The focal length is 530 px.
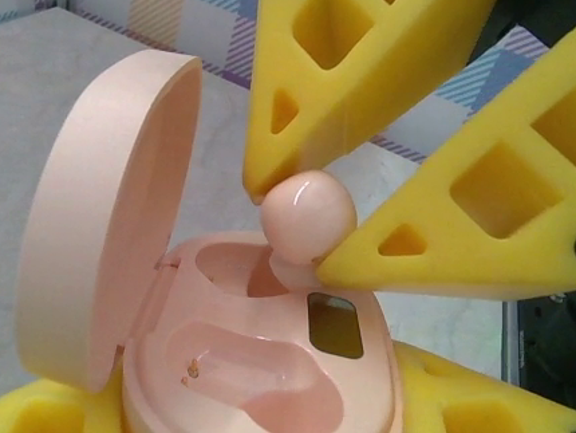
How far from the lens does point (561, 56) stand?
0.209 feet

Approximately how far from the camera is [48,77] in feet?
2.01

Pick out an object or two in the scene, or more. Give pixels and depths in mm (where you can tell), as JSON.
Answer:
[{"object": "earbud", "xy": [307, 216], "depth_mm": 76}, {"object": "salmon pink charging case", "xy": [280, 426]}]

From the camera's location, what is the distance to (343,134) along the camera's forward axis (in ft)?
0.29

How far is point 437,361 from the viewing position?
82mm

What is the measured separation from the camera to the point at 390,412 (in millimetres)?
69

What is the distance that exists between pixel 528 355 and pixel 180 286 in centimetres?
46.4

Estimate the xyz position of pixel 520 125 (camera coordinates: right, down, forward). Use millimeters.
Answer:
(29, -11, 66)

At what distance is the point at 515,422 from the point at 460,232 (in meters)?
0.02

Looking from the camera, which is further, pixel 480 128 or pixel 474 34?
pixel 474 34

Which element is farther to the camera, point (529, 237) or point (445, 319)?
point (445, 319)

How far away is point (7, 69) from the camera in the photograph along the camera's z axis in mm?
599

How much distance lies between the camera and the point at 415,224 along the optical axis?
0.07 metres

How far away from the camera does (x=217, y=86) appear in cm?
71.7

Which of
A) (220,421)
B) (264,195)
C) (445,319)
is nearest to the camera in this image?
(220,421)

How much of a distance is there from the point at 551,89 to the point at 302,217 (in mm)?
36

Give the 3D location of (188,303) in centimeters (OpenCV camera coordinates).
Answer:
(-1.5, 1.3, 8.1)

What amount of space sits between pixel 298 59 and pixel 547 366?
0.47m
